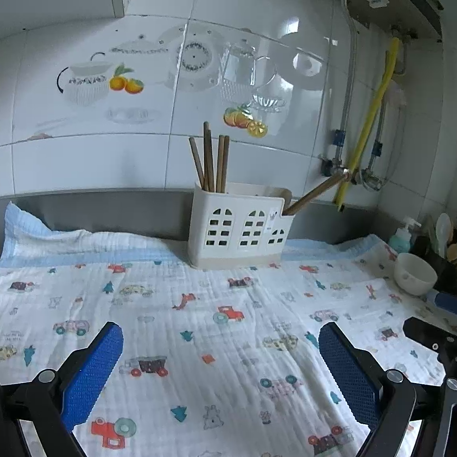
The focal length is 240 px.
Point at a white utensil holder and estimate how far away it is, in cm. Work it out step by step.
Position in the image: (239, 225)
Endpoints: (237, 266), (245, 183)
Span in the image = √((245 - 237)² + (266 - 183)²) = 83 px
Physical span ≈ 15.4 cm
Depth = focal length × physical span / span in the image = 240 × 15.4 / 83 = 44.5 cm
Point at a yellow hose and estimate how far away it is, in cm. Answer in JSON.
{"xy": [353, 161], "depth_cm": 52.8}
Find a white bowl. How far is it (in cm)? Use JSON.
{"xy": [419, 272], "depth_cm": 46.8}
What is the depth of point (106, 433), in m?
0.16
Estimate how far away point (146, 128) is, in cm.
38.7
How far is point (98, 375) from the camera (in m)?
0.08
